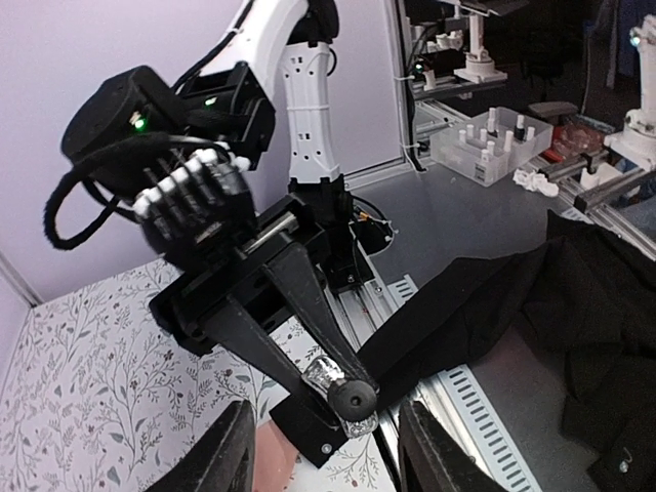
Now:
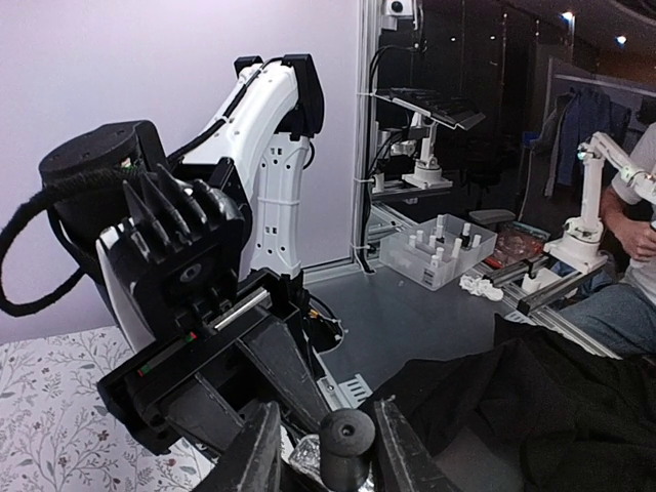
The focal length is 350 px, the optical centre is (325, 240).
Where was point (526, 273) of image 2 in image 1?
[584, 167]
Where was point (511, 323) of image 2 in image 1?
[566, 220]
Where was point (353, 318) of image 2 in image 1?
[403, 218]
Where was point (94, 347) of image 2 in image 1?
[159, 276]
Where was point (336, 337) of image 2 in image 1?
[386, 238]
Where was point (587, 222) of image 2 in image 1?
[649, 115]
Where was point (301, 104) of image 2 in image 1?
[313, 11]
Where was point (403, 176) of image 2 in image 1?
[455, 71]
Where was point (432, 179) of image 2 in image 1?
[484, 72]
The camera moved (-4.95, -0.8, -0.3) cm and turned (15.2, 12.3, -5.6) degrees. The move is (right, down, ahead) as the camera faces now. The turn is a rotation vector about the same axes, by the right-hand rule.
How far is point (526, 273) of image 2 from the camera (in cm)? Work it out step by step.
Match in image 1: (584, 167)
Lens distortion: too large to triangulate
Estimated depth ≈ 75.5 cm
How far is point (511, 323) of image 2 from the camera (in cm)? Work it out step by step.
Match in image 1: (566, 220)
Lens distortion: too large to triangulate
Estimated depth ≈ 55.1 cm
